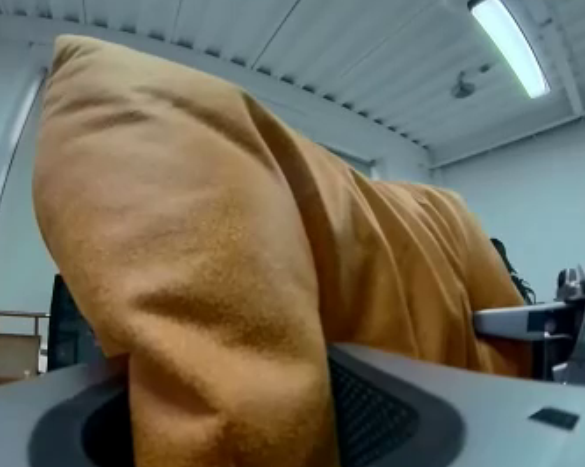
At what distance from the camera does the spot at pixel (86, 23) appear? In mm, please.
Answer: 1306 millimeters
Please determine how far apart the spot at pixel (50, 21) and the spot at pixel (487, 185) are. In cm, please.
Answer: 471.8 centimeters
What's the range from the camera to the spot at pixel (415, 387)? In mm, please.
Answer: 78 millimeters
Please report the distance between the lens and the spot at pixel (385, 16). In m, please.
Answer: 1.514 meters
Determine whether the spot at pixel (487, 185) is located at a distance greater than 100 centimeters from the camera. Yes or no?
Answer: Yes
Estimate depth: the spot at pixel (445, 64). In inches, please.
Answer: 74.4 inches
